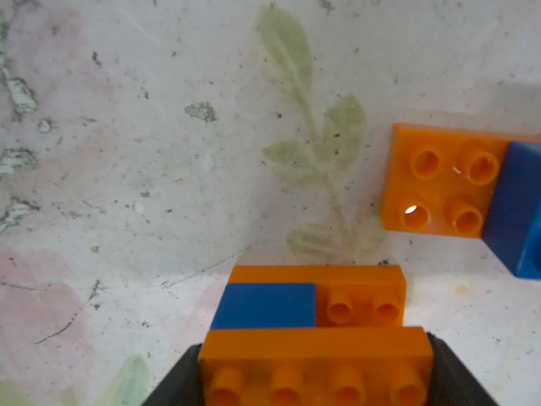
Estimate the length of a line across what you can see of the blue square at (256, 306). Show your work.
Actual size ≈ 3.1 cm
Edges: (218, 306), (315, 306)
Size in pixels = 315 - 218 = 97 px
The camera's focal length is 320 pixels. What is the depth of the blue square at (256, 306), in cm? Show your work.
Depth = focal length * actual size / size in pixels = 320 * 3.1 / 97 = 10.2 cm
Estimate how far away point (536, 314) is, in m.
0.12
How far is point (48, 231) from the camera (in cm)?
11.7
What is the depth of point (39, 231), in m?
0.12
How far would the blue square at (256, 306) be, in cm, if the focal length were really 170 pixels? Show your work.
Depth = focal length * actual size / size in pixels = 170 * 3.1 / 97 = 5.4 cm
